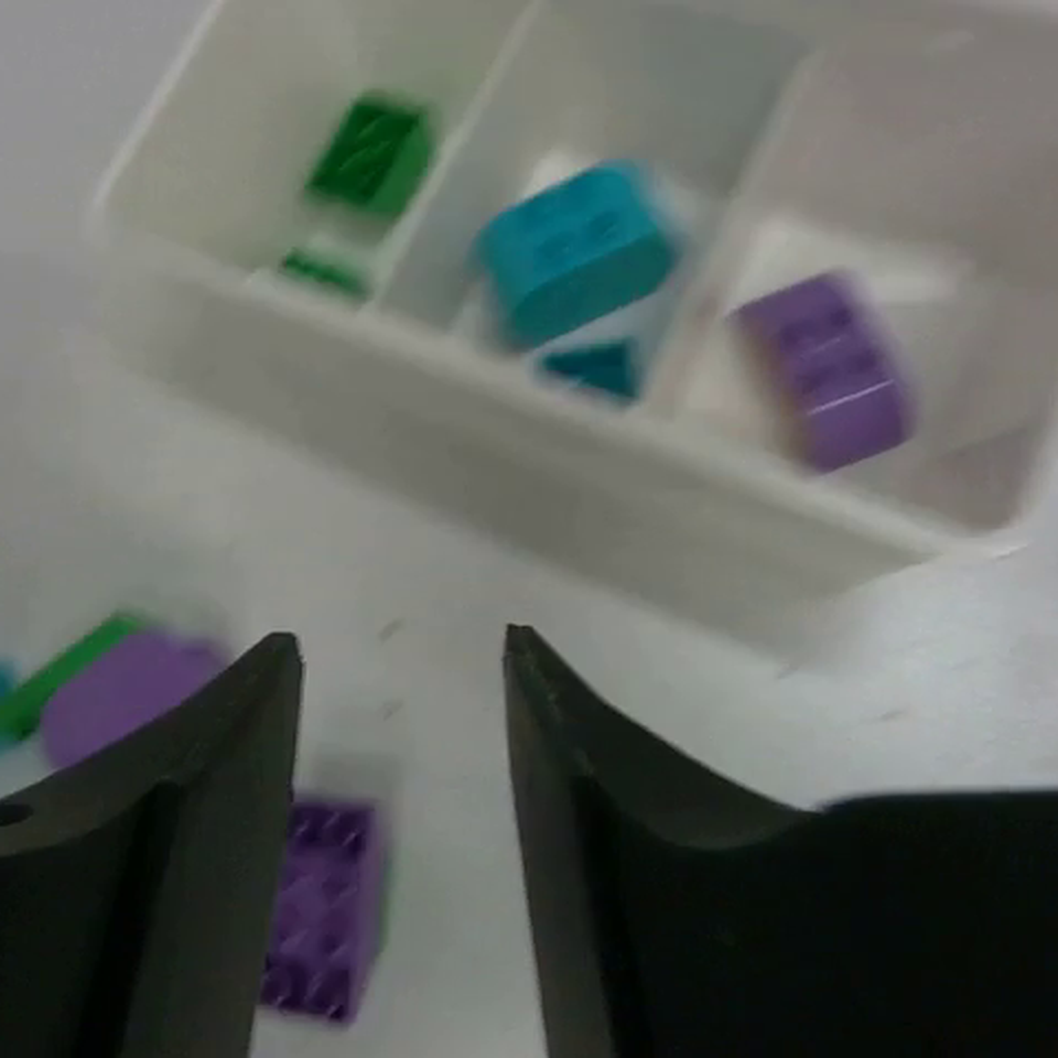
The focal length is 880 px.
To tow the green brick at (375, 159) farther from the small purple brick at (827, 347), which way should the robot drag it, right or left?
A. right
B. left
B

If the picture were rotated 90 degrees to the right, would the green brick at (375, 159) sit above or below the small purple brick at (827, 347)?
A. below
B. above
B

